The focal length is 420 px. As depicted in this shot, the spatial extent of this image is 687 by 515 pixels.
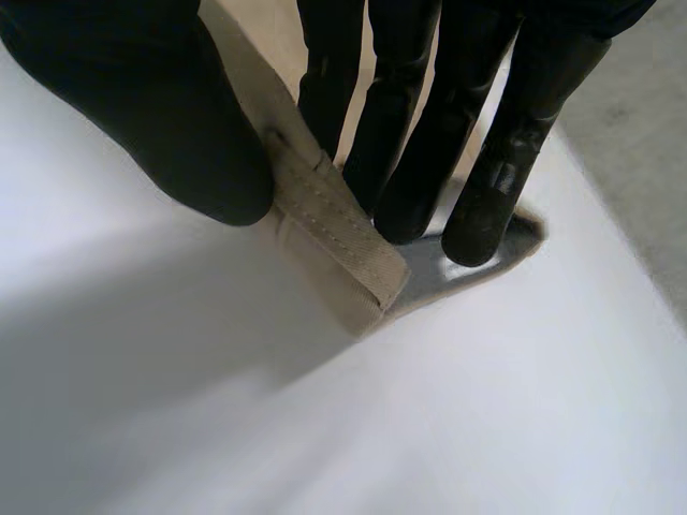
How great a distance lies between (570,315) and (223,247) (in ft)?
1.08

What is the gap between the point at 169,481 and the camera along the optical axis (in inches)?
6.23

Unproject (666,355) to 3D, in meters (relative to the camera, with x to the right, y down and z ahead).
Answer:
(0.379, 0.118, 0.487)

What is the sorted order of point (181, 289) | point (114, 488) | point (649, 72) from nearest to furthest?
point (114, 488) → point (181, 289) → point (649, 72)

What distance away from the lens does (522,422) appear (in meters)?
0.28

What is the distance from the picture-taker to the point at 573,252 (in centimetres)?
45.0

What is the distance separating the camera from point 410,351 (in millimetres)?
252

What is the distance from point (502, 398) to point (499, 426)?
0.066 ft

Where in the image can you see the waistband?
[338,252]

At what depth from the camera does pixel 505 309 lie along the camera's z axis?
1.079 feet

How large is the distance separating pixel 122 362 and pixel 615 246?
1.891 feet

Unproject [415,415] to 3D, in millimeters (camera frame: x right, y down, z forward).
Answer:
(42, 90, 235)

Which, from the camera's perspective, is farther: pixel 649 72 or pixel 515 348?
pixel 649 72

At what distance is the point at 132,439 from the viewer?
158mm

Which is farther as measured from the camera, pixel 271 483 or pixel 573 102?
pixel 573 102

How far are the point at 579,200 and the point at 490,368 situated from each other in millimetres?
339

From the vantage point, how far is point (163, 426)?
16.5 cm

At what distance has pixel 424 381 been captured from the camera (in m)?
0.25
